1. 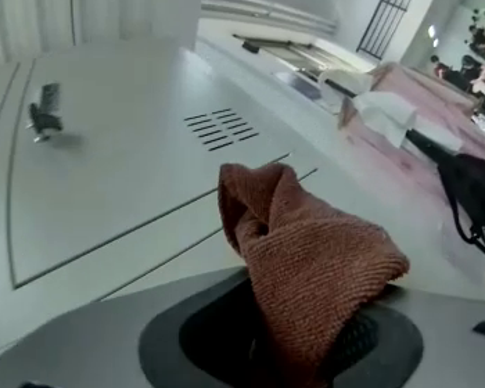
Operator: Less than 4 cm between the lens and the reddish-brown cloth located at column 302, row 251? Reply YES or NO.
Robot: NO.
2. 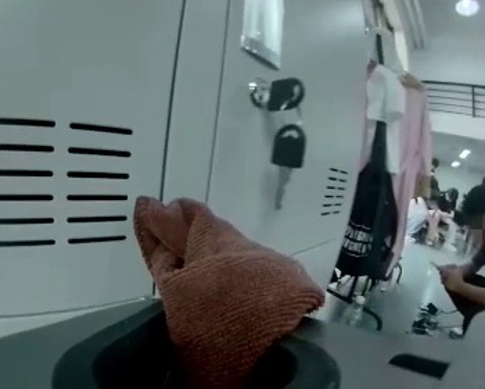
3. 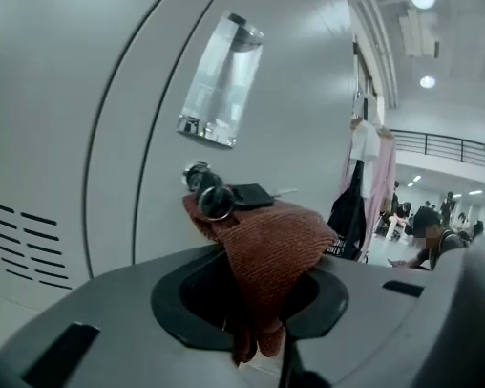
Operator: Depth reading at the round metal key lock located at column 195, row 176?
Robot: 8.9 cm.
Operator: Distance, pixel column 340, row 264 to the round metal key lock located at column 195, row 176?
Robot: 9.9 cm.
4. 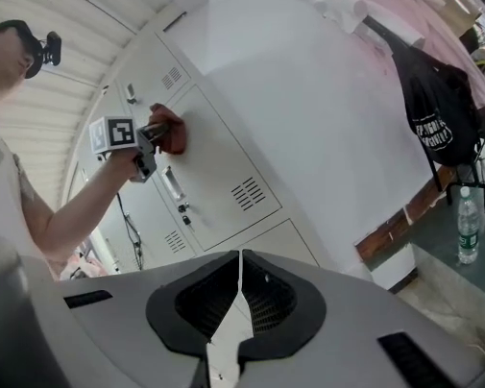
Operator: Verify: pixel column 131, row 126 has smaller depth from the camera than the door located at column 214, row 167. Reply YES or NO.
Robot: YES.
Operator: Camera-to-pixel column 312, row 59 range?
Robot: 60.0 cm.
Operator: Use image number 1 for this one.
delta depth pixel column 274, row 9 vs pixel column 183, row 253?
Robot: 352.6 cm.
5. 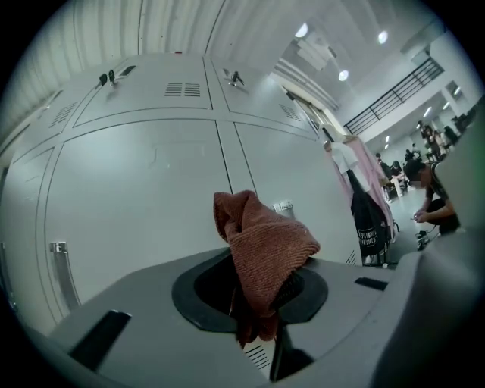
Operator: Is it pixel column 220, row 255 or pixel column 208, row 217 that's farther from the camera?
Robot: Pixel column 208, row 217.
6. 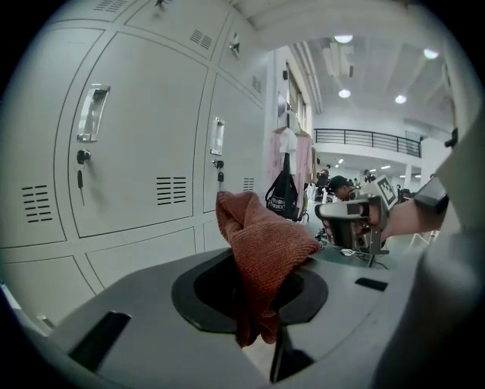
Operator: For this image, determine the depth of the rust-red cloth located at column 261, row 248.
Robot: 6.8 cm.
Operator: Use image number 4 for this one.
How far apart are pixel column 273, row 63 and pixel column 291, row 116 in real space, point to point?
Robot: 36.8 cm.
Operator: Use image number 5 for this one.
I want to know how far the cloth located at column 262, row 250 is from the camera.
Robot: 6.9 cm.
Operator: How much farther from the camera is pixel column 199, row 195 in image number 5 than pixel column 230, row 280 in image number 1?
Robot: 2.7 cm.
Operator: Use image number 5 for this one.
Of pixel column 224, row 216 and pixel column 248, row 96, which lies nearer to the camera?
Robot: Pixel column 224, row 216.
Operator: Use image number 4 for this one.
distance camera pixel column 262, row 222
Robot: 35.1 cm.
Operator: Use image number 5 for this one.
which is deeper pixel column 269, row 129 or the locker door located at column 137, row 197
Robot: Pixel column 269, row 129.
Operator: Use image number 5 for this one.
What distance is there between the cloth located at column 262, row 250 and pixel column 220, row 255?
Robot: 3.5 cm.
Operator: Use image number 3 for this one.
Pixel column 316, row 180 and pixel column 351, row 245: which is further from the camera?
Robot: Pixel column 351, row 245.
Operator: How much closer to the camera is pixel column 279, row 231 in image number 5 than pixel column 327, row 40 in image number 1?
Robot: 457.7 cm.
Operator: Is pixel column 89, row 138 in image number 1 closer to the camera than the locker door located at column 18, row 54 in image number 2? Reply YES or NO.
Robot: NO.
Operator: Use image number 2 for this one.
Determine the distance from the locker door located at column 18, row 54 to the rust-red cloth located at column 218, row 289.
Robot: 12.4 cm.
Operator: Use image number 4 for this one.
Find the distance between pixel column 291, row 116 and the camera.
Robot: 69.5 cm.
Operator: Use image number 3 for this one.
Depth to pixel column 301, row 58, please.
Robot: 11.0 cm.
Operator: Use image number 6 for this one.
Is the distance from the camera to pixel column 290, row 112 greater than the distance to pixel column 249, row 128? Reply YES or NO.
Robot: YES.
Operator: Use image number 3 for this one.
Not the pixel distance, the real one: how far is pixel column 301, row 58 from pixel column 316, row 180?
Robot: 15.2 cm.
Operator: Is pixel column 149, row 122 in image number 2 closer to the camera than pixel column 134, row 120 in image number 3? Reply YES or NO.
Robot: NO.
